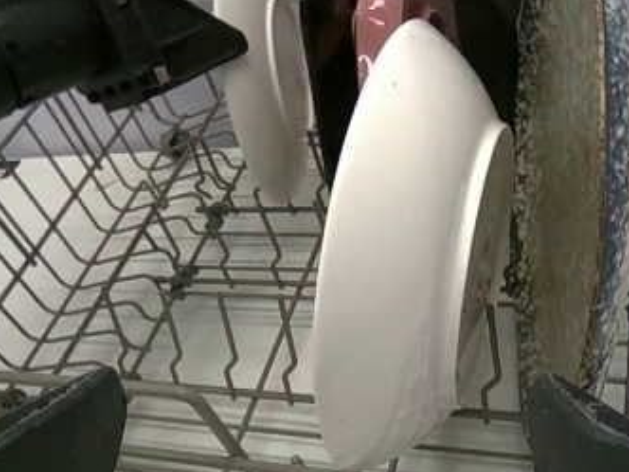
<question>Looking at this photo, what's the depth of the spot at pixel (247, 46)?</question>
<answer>49.2 centimetres.</answer>
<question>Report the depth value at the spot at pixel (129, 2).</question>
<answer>41.5 centimetres.</answer>
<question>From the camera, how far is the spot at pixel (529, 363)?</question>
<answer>44.4 centimetres.</answer>
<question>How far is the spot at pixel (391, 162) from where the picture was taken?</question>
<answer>22.4 centimetres.</answer>
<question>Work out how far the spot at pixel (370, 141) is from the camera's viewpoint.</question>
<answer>22.1 centimetres.</answer>
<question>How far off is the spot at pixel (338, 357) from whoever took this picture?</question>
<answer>22.7 centimetres.</answer>
